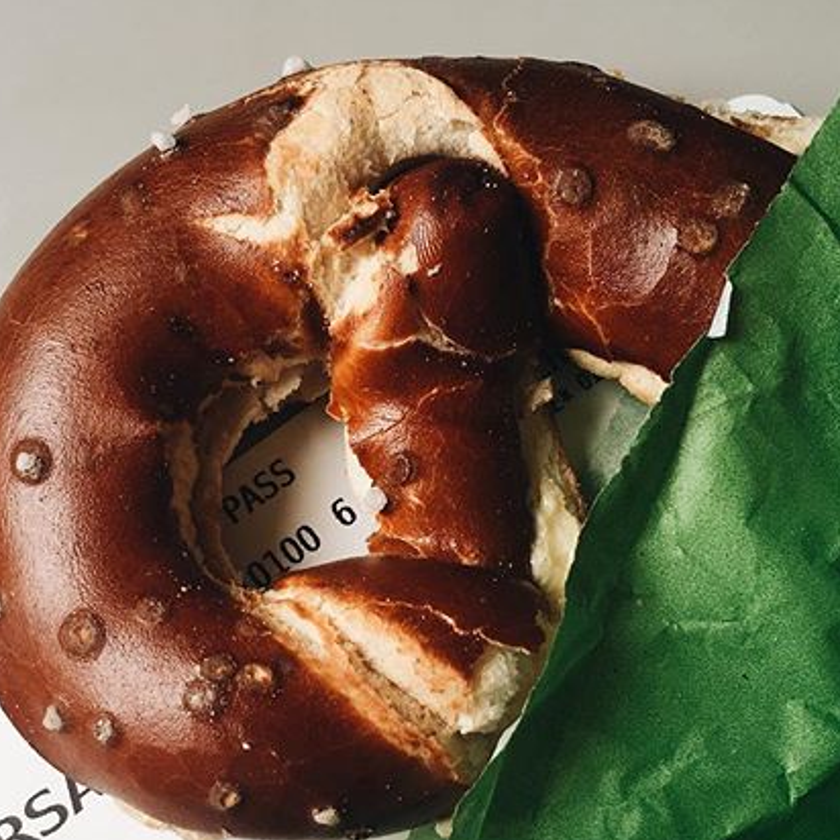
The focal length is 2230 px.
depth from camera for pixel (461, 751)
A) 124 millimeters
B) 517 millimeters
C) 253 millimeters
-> C) 253 millimeters
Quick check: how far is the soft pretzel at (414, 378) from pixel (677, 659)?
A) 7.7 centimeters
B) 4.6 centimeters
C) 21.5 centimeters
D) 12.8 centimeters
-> B) 4.6 centimeters
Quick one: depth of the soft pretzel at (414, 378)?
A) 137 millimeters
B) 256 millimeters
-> B) 256 millimeters
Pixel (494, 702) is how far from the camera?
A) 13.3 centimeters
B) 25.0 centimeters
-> B) 25.0 centimeters
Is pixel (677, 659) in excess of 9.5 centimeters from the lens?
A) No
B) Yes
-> B) Yes
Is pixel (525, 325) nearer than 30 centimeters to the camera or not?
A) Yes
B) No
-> A) Yes
